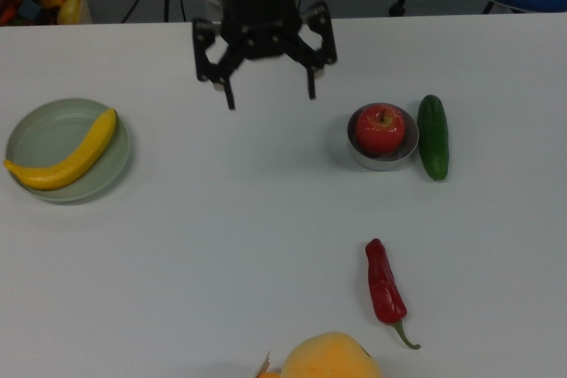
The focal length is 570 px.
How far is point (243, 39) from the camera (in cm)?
58.4
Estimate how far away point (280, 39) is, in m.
0.583
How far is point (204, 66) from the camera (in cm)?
60.7
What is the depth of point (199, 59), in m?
0.601
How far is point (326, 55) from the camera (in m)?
0.611
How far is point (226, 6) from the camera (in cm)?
54.8
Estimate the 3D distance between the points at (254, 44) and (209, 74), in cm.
6.6
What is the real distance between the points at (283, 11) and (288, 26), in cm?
3.4
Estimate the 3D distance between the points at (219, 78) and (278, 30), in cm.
8.3
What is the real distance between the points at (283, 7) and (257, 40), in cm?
5.6
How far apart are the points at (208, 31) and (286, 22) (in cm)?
8.1
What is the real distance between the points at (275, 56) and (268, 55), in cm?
1.0
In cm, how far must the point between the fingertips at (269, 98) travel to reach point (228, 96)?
5.0
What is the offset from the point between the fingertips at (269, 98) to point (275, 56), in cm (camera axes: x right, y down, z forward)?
0.7, -3.3, -5.2
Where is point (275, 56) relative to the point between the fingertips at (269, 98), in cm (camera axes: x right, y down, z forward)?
0.8, -3.3, -5.2
